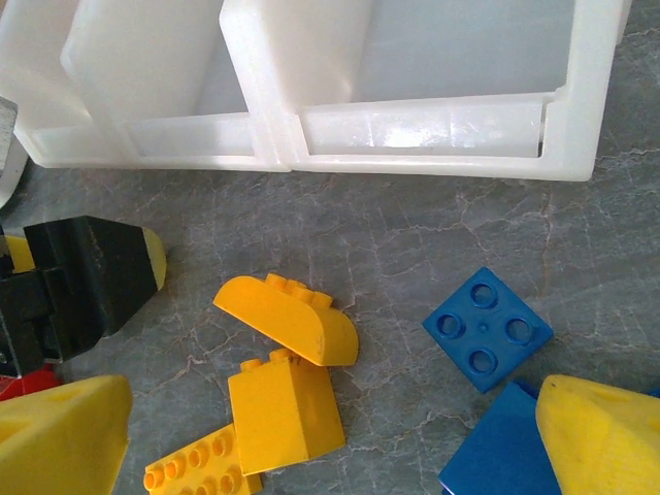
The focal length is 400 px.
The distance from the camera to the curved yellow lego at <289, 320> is one hundred sixty-three millimetres.
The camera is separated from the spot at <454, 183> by one hundred seventy-seven millimetres.
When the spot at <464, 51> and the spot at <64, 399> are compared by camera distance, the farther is the spot at <464, 51>.
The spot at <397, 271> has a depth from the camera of one hundred eighty millimetres.
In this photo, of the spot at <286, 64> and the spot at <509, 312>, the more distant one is the spot at <286, 64>.
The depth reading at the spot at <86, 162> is two hundred sixty-seven millimetres.
